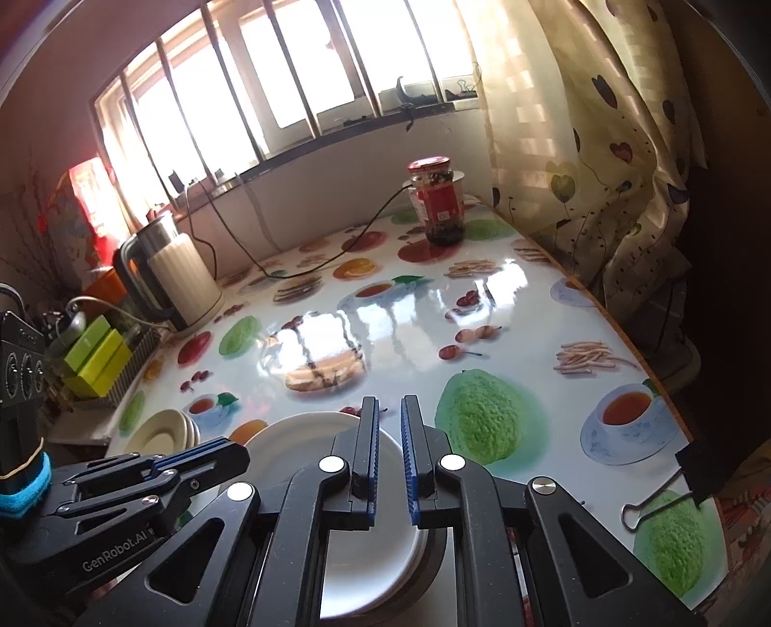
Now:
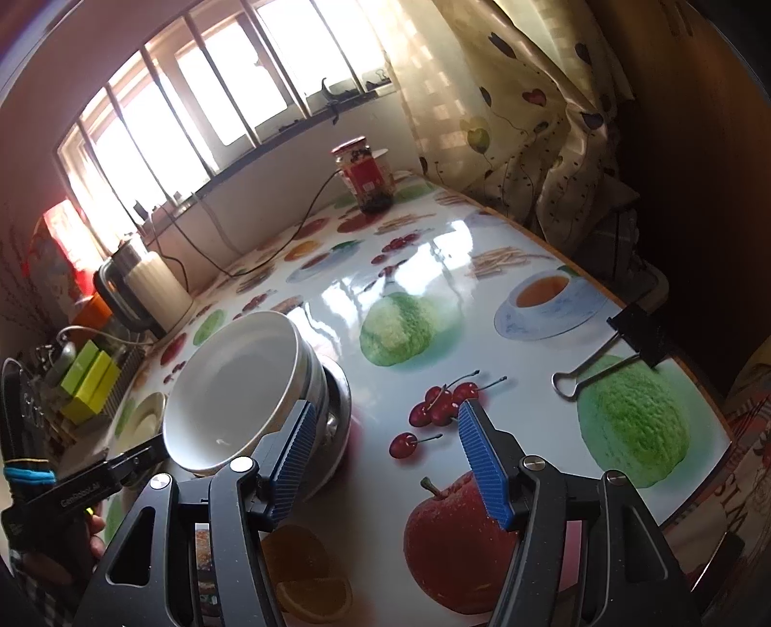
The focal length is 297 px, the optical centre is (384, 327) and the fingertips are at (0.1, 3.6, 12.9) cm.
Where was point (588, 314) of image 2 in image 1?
[661, 444]
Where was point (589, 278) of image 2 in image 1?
[667, 399]
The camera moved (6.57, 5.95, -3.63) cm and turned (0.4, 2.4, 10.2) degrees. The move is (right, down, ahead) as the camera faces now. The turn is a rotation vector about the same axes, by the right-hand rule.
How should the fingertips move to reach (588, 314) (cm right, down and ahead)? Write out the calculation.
Match in image 1: (661, 444)
Lens distortion: too large to triangulate
Depth by eye: about 17.9 cm
Right of the camera: about 14.8 cm
Down from the camera: about -0.9 cm
From the fingertips = (right, down, depth) - fingertips = (14.8, -0.9, 17.9) - (0.1, 3.6, 12.9) = (14.7, -4.5, 5.0) cm
Would the fingertips close on that exact spot? no
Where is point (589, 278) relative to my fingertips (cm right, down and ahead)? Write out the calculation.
Match in image 1: (667, 399)
Lens distortion: too large to triangulate
Depth by eye: about 20.1 cm
Right of the camera: about 16.9 cm
Down from the camera: about -4.1 cm
From the fingertips = (right, down, depth) - fingertips = (16.9, -4.1, 20.1) - (0.1, 3.6, 12.9) = (16.8, -7.7, 7.2) cm
Would the fingertips close on that exact spot? no
